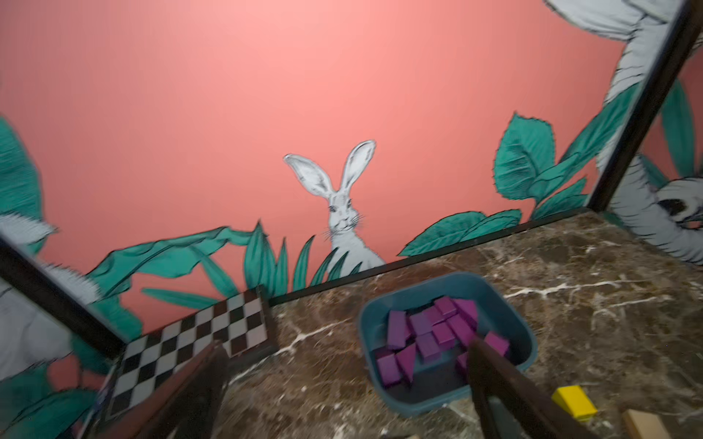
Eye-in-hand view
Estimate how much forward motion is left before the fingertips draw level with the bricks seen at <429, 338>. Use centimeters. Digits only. 21
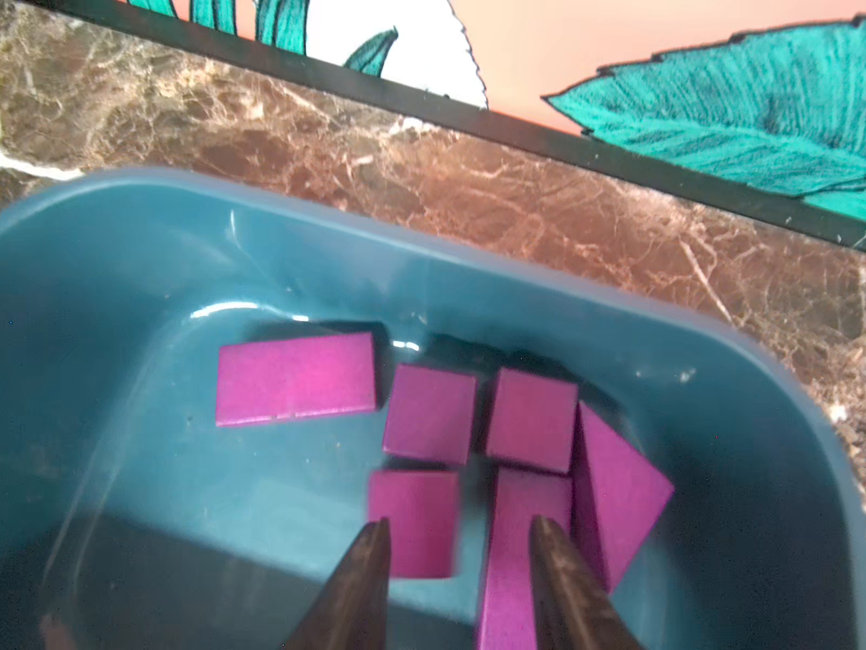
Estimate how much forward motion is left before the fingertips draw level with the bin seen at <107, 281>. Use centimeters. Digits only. 6
